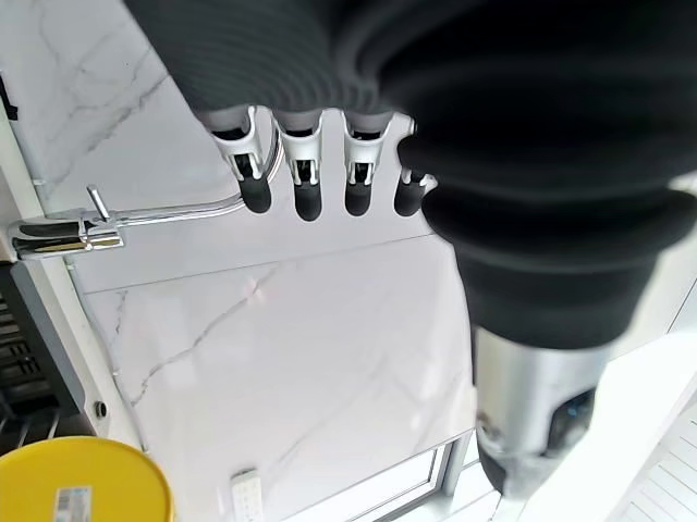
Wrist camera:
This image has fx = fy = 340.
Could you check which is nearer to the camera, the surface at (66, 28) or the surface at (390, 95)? Looking at the surface at (66, 28) and the surface at (390, 95), what sits nearer the lens is the surface at (390, 95).
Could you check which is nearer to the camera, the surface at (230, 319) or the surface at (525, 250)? Looking at the surface at (230, 319) and the surface at (525, 250), what sits nearer the lens is the surface at (525, 250).
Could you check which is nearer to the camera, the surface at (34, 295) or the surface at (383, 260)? Looking at the surface at (34, 295) and the surface at (383, 260), what sits nearer the lens is the surface at (34, 295).
